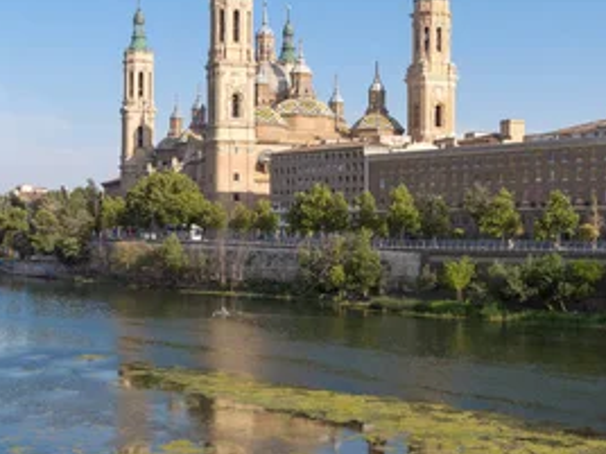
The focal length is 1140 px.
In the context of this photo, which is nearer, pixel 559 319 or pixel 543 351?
pixel 543 351

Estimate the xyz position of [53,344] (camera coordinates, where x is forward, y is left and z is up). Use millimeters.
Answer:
(65999, 14322, -6725)

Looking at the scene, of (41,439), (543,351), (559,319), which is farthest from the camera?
(559,319)

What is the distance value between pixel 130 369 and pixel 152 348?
8319 millimetres

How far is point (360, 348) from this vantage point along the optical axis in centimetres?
6281

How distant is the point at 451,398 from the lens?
4624 cm

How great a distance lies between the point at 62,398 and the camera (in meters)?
46.3

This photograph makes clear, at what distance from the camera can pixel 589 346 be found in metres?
63.4

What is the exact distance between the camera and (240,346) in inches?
2513

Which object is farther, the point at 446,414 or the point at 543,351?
the point at 543,351

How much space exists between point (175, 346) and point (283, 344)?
610cm

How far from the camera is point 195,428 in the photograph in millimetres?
40389

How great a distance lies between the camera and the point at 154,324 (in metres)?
78.1

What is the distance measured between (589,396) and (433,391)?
6.34 metres

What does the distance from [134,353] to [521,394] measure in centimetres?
2266

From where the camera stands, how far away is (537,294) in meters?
79.9

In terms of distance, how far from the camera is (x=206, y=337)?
226 ft

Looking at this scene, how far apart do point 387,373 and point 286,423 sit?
42.7 feet

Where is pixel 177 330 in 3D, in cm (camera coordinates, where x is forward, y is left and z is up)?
(7324, 799, -661)

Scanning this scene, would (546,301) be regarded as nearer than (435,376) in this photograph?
No

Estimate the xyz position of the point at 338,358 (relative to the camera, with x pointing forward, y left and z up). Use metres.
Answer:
(58.99, -1.81, -6.73)

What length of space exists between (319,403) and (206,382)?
23.3 ft

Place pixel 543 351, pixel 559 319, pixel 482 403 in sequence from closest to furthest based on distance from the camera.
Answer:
pixel 482 403, pixel 543 351, pixel 559 319
